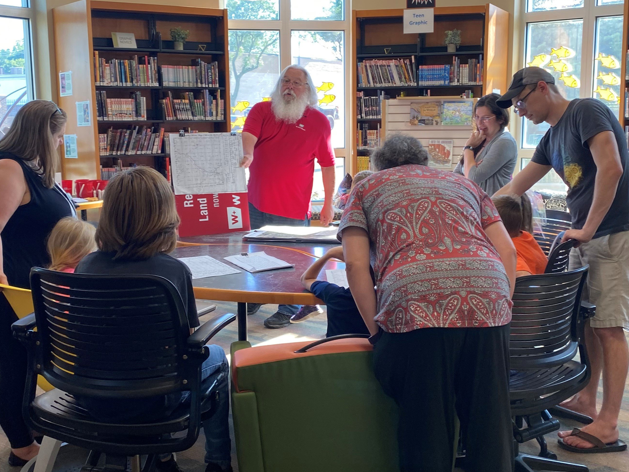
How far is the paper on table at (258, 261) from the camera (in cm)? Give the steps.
Opposite edges: (224, 258), (292, 265)
True span ≈ 27.9 cm
Apparent span = √((292 − 224)² + (265 − 258)²) = 68 px
Focal length ≈ 610 px
Depth = focal length × true span ÷ apparent span = 610 × 27.9 ÷ 68 = 250.3 cm
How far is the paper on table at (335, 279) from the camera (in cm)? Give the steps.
Opposite edges: (326, 278), (347, 278)
True span ≈ 7.3 cm
Apparent span = 347 − 326 = 21 px
Depth = focal length × true span ÷ apparent span = 610 × 7.3 ÷ 21 = 212.0 cm
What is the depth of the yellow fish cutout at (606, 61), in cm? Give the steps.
Opposite edges: (595, 57), (620, 65)
True span ≈ 25.4 cm
Apparent span = √((620 − 595)² + (65 − 57)²) = 26 px
Depth = focal length × true span ÷ apparent span = 610 × 25.4 ÷ 26 = 595.9 cm
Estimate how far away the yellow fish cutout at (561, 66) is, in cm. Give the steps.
Opposite edges: (548, 66), (571, 66)
True span ≈ 24.6 cm
Apparent span = 571 − 548 = 23 px
Depth = focal length × true span ÷ apparent span = 610 × 24.6 ÷ 23 = 652.4 cm
